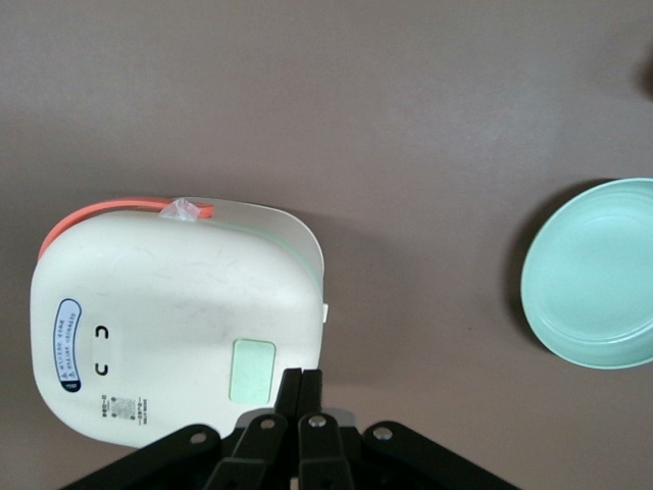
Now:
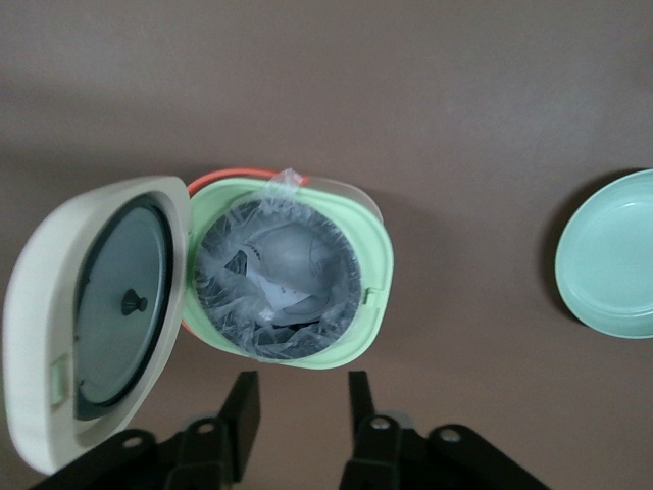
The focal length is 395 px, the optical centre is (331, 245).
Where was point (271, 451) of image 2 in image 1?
out of view
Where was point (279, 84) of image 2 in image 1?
[192, 93]
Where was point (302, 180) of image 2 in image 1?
[200, 210]
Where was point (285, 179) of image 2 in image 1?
[178, 210]
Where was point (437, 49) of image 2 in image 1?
[374, 49]
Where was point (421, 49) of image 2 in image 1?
[356, 49]
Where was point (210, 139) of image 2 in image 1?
[114, 160]
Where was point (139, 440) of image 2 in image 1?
on the gripper
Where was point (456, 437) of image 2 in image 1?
on the gripper
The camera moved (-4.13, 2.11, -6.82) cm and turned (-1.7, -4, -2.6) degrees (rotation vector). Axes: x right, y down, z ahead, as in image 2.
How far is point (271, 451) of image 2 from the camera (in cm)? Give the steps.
In image 1: out of view, so can't triangulate
Depth by eye ≈ 58.0 cm
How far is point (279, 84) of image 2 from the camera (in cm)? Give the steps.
In image 1: (192, 93)
Lens distortion: small
With the camera's turn undone = (192, 93) rotated by (1.7, 4, 2.6) degrees = (228, 77)
Disparity in x = 228 - 279 = -51 px
Pixels from centre = 228 - 331 = -103 px
Depth = (focal length * move right - pixels from centre * move ahead) / disparity = (395 * (-4.13) - (-103) * (-6.82)) / (-51) = (-1631.35 - 702.46) / (-51) = -2333.81 / (-51) = 45.8 cm
